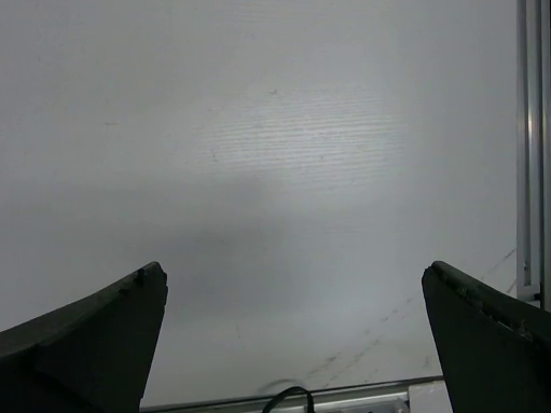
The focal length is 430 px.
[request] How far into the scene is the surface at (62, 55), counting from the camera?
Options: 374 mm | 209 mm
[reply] 374 mm
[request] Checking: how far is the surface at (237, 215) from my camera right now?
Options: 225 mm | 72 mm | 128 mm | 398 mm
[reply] 398 mm
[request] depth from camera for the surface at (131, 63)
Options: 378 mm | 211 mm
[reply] 378 mm
